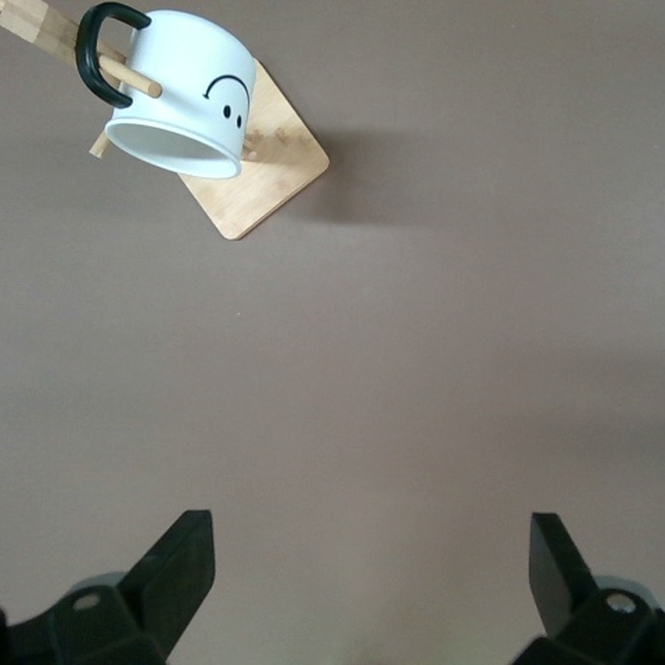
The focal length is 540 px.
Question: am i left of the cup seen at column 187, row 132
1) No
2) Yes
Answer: 1) No

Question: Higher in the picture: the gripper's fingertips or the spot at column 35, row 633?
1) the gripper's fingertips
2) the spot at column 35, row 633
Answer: 1) the gripper's fingertips

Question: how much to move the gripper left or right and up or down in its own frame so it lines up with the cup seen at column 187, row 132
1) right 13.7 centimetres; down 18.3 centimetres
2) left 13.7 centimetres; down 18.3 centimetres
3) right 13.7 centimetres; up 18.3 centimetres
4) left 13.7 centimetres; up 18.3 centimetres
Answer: 4) left 13.7 centimetres; up 18.3 centimetres

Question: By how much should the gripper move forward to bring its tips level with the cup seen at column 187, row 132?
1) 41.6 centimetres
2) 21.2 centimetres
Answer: 2) 21.2 centimetres

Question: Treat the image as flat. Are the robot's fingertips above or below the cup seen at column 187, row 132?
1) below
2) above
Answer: 1) below

